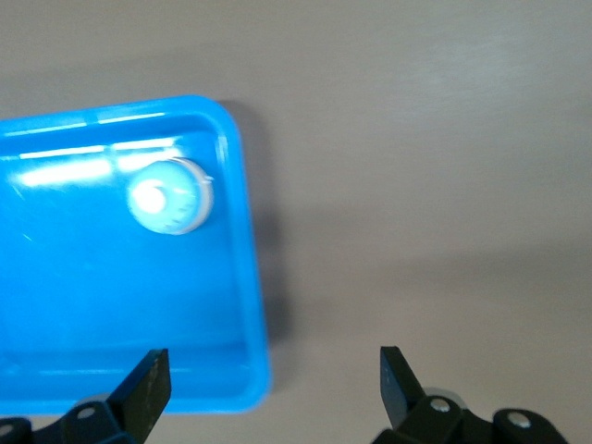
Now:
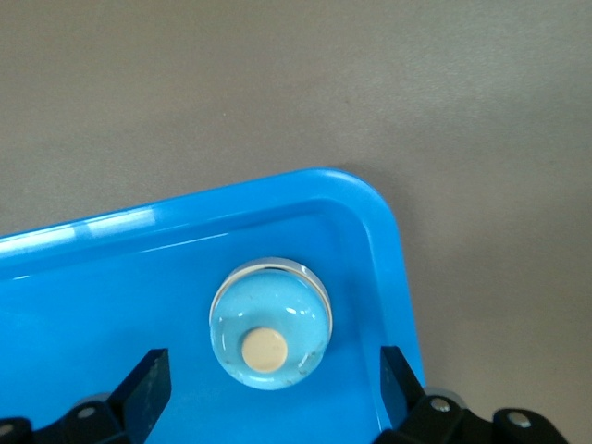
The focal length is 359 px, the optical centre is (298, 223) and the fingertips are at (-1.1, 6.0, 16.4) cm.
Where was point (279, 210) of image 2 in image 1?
[176, 121]
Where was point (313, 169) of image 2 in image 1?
[192, 96]
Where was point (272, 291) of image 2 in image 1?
[165, 170]
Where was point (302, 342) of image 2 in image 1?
[175, 202]
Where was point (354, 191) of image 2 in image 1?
[216, 112]
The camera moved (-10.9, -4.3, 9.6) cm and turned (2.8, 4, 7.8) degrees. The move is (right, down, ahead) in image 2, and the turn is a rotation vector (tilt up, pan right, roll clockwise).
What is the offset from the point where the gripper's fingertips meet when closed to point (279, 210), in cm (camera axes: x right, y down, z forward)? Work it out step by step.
Same point in image 1: (176, 121)
Lens distortion: small
Without the rotation = (176, 121) rotated by (-2.8, -4, -7.8) degrees = (137, 157)
Disparity in x = 137 - 279 = -142 px
Pixels from centre = 137 - 298 = -161 px
Depth = (focal length * move right - pixels from centre * move ahead) / disparity = (359 * (-10.9) - (-161) * 9.6) / (-142) = (-3913.1 - (-1545.6)) / (-142) = -2367.5 / (-142) = 16.7 cm
Right of the camera = (x - centre x) * depth / focal length = (279 - 298) * 16.7 / 359 = -0.9 cm
Down from the camera = (y - centre y) * depth / focal length = (210 - 223) * 16.7 / 359 = -0.6 cm
From the fingertips = (right, down, depth) - fingertips = (-0.9, -0.6, 16.7) - (-1.1, 6.0, 16.4) = (0.2, -6.6, 0.3) cm
Would the fingertips close on that exact spot? no
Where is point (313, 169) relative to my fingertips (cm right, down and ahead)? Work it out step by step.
Same point in image 1: (192, 96)
Lens distortion: small
Without the rotation = (192, 96) rotated by (-2.8, -4, -7.8) degrees = (151, 130)
Disparity in x = 151 - 313 = -162 px
Pixels from centre = 151 - 298 = -147 px
Depth = (focal length * move right - pixels from centre * move ahead) / disparity = (359 * (-10.9) - (-147) * 9.6) / (-162) = (-3913.1 - (-1411.2)) / (-162) = -2501.9 / (-162) = 15.4 cm
Right of the camera = (x - centre x) * depth / focal length = (313 - 298) * 15.4 / 359 = 0.6 cm
Down from the camera = (y - centre y) * depth / focal length = (169 - 223) * 15.4 / 359 = -2.3 cm
From the fingertips = (right, down, depth) - fingertips = (0.6, -2.3, 15.4) - (-1.1, 6.0, 16.4) = (1.7, -8.3, -1.0) cm
Would the fingertips close on that exact spot? no
